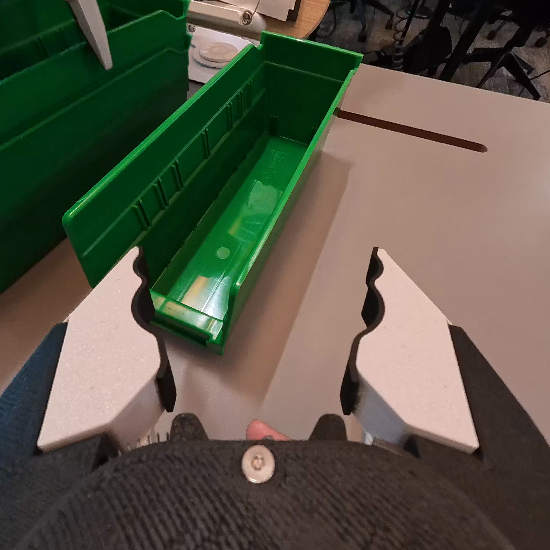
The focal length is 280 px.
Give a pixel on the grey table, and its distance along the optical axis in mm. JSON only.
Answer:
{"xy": [431, 259], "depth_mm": 285}

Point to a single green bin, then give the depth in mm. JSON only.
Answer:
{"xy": [231, 204], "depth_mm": 293}

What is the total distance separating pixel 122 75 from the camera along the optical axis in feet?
0.727

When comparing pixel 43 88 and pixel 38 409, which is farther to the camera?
pixel 43 88

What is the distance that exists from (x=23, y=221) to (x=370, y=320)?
0.253 m

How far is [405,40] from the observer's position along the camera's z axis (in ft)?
7.462

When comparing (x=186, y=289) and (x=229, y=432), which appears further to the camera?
(x=186, y=289)

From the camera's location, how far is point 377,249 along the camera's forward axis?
13.2 cm

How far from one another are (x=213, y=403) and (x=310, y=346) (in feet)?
0.276

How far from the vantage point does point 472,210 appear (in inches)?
12.81

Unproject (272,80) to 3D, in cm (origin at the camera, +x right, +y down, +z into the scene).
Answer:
(-0.4, -21.6, 30.7)

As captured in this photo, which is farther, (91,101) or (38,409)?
(91,101)

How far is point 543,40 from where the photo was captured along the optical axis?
7.839 ft

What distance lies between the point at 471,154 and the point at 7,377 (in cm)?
53.4

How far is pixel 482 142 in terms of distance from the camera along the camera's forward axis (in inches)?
15.47

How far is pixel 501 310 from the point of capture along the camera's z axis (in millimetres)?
264

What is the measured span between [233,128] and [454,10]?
199.2 cm

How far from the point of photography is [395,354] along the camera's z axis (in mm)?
77

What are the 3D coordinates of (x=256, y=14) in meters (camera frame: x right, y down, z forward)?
(-0.021, -0.275, 0.289)
